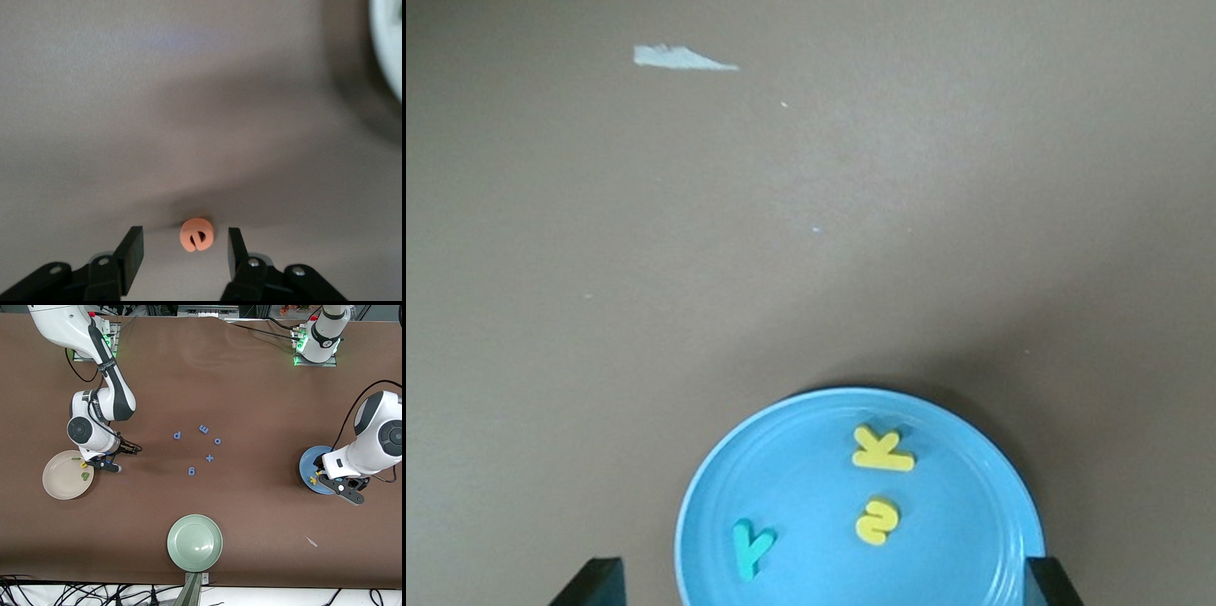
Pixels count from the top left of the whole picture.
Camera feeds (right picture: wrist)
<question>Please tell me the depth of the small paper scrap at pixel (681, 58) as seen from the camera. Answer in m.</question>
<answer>I'd say 0.36 m.</answer>
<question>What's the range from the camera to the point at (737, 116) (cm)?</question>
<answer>It's roughly 36 cm from the lens.</answer>
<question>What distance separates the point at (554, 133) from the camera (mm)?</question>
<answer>It's roughly 373 mm from the lens.</answer>
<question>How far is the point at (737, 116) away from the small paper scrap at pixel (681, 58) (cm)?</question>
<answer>About 4 cm.</answer>
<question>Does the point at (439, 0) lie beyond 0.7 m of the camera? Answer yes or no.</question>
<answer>No.</answer>
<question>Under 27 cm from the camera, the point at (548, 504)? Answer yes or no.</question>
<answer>No.</answer>
